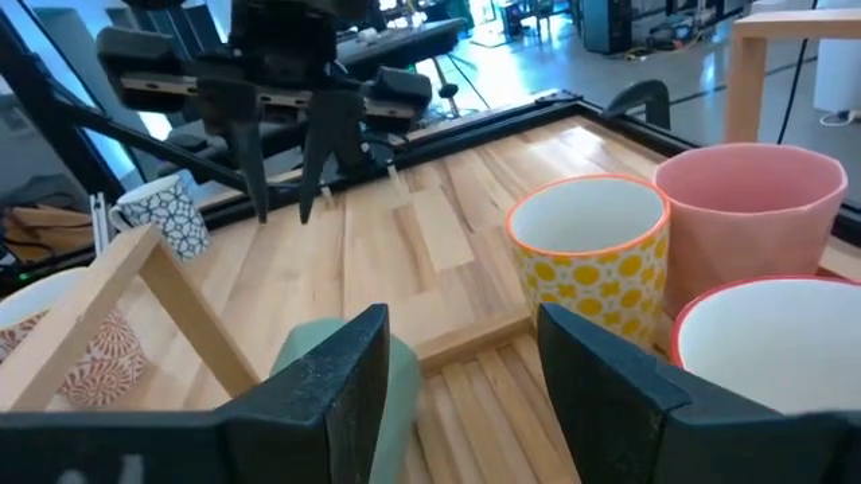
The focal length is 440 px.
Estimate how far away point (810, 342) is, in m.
0.16
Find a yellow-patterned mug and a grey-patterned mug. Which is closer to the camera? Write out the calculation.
Yellow-patterned mug: at (587, 226), depth ≈ 26.4 cm
Grey-patterned mug: at (156, 203), depth ≈ 55.9 cm
Depths: 26.4 < 55.9
Closer: yellow-patterned mug
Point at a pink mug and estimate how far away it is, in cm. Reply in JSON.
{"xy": [755, 194], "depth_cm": 27.0}
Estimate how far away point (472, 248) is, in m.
0.45
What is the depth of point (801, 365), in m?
0.16
